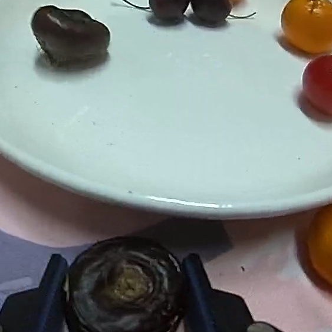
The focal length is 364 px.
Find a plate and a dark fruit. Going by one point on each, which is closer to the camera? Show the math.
Plate: pixel (182, 163), depth ≈ 15.1 cm
Dark fruit: pixel (124, 304), depth ≈ 10.1 cm
Compare the depths: 10.1 < 15.1
Answer: dark fruit
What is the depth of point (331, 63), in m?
0.15
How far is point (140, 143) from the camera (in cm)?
15.9
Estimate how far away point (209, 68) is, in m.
0.20
